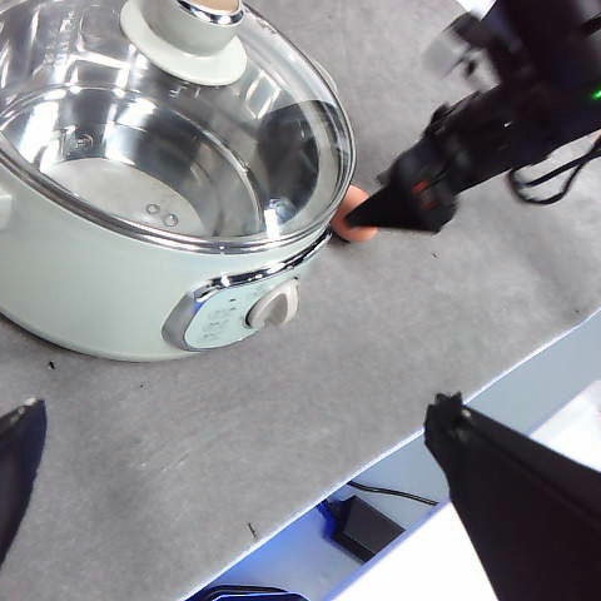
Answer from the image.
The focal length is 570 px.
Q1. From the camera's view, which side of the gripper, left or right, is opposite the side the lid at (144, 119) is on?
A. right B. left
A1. A

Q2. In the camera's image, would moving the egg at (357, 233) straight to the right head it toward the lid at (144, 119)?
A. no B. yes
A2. A

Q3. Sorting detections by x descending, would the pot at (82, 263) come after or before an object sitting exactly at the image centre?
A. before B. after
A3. B

